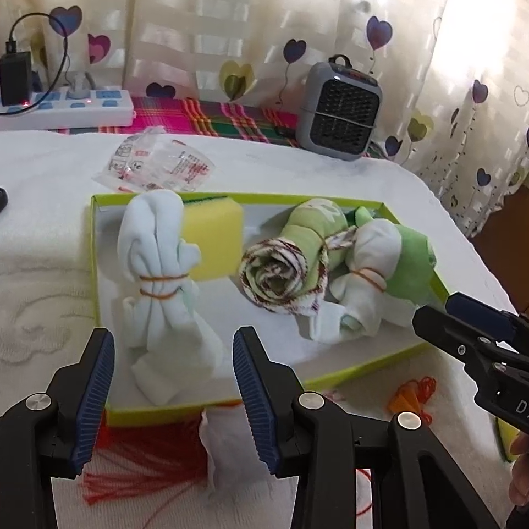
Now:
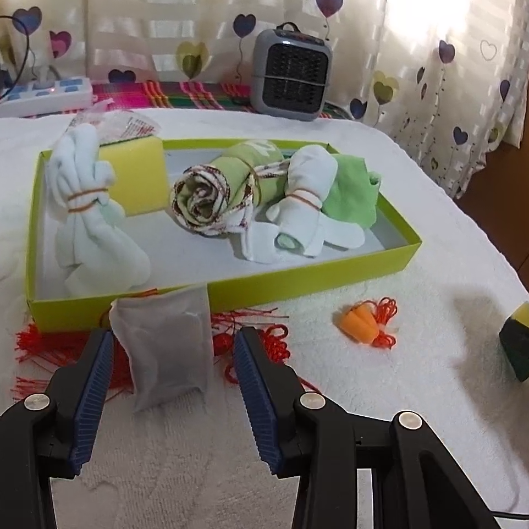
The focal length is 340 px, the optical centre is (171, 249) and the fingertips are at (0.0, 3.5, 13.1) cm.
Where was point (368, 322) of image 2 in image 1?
[411, 402]
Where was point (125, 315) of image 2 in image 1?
[213, 424]
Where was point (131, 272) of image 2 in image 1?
[208, 363]
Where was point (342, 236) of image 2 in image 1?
[397, 313]
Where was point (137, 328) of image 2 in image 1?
[224, 436]
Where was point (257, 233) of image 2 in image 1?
[325, 315]
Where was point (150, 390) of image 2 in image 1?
[228, 487]
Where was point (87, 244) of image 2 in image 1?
[163, 333]
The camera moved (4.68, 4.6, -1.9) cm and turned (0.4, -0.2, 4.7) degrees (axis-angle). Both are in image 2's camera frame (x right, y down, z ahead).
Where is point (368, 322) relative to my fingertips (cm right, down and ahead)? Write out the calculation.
Same point in image 1: (411, 402)
Lens distortion: too large to triangulate
Depth ≈ 18.7 cm
Right of the camera ≈ 12.5 cm
Down from the camera ≈ 4.7 cm
From the fingertips = (right, down, depth) − fingertips = (12.5, 4.7, 18.7) − (0.0, 3.5, 13.1) = (12.5, 1.2, 5.6) cm
Between the fingers? no
